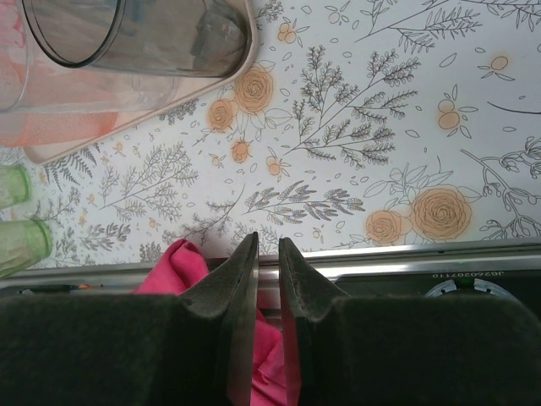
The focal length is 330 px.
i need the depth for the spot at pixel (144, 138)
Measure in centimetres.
~35.9 centimetres
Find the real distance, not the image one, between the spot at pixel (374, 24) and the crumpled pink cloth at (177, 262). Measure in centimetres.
~25.7 centimetres
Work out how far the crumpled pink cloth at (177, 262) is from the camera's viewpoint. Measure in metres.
~0.312 metres
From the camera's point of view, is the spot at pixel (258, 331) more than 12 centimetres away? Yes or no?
yes
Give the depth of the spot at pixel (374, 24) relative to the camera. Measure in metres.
~0.236 metres
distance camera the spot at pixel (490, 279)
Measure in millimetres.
~223 millimetres
